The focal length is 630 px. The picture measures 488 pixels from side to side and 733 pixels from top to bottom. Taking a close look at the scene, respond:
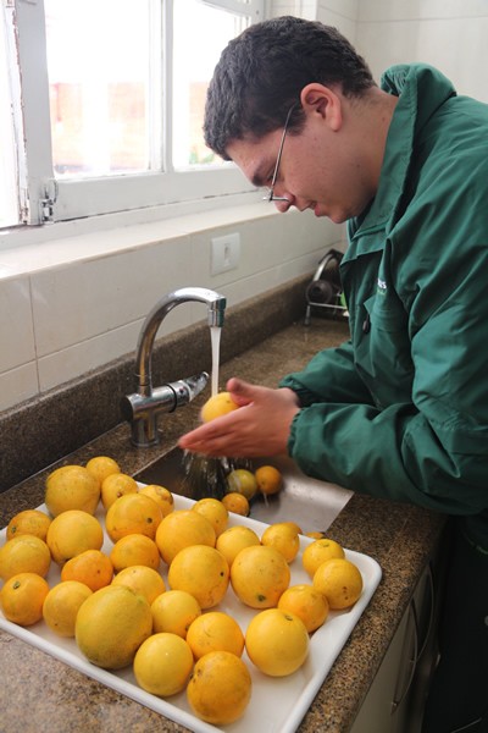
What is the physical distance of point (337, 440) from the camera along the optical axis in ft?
3.03

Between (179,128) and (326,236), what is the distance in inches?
26.8

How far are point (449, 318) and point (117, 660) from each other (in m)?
0.55

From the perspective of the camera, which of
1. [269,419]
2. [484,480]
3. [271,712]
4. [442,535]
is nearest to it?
[271,712]

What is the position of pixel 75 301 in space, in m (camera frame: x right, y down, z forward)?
(-0.31, -0.12, 1.17)

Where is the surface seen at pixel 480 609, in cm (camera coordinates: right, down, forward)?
(45, 46, 120)

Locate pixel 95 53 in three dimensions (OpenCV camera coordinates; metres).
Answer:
(-0.34, -0.71, 1.44)

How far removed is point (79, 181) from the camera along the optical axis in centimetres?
140

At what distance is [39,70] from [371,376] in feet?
2.83

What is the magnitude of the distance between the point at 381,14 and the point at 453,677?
200 centimetres

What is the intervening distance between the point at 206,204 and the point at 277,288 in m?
0.33

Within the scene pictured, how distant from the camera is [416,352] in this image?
81 centimetres

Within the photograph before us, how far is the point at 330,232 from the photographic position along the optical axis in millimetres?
2246

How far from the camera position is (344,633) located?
2.52 feet

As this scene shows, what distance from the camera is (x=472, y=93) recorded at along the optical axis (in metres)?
2.06

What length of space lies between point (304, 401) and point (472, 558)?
430 millimetres

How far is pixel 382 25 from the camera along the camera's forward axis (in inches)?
83.9

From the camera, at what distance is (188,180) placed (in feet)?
5.82

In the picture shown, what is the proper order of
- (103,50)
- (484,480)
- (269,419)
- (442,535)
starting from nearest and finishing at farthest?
1. (484,480)
2. (269,419)
3. (442,535)
4. (103,50)

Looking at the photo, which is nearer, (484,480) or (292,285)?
(484,480)

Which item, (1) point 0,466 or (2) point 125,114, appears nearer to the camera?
(1) point 0,466

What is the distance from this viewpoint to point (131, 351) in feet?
4.39

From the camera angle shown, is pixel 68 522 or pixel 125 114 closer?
pixel 68 522
